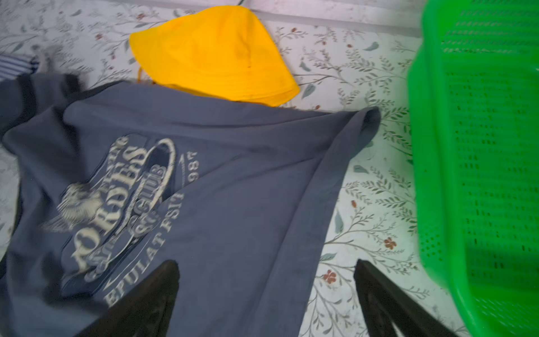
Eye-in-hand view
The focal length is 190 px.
Operator: As a diptych made by cutting this image in two, which panel omits the part of the grey cloth at (x=163, y=173), right or left?
Robot: right
Operator: In the camera image, does the yellow hat fail to be on the gripper's left?
Robot: no
